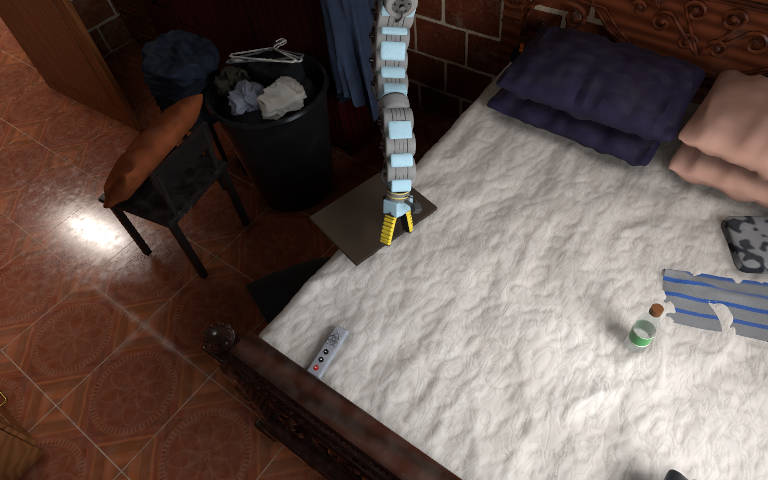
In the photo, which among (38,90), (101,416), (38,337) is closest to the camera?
(101,416)

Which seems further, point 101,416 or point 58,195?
point 58,195

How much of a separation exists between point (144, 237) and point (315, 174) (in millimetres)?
929

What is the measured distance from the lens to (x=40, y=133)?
322.4 centimetres

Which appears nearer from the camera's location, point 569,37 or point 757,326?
point 757,326

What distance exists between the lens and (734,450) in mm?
1235

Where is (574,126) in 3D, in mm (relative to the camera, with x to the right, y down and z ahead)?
(669, -399, 1847)

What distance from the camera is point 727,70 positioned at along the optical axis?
70.55 inches

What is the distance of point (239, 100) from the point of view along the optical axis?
215.4cm

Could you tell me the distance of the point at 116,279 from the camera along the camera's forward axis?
2.474 m

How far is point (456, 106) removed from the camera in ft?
9.483

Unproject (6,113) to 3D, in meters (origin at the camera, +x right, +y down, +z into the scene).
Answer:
(-2.432, -0.815, 3.386)

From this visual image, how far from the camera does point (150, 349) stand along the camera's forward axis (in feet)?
7.306

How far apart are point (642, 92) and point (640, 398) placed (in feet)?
3.234

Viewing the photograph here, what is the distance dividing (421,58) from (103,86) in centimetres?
178.5

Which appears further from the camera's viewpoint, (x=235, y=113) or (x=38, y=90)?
(x=38, y=90)

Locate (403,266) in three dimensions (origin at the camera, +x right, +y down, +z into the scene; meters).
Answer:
(0.061, 0.083, 1.637)

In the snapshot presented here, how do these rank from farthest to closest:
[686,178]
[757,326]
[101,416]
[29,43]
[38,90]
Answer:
1. [38,90]
2. [29,43]
3. [101,416]
4. [686,178]
5. [757,326]

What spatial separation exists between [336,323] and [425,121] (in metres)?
1.758

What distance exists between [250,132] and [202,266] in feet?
2.165

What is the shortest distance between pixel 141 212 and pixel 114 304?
20.41 inches

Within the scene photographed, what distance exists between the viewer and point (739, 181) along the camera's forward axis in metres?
1.628

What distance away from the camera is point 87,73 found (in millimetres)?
2936
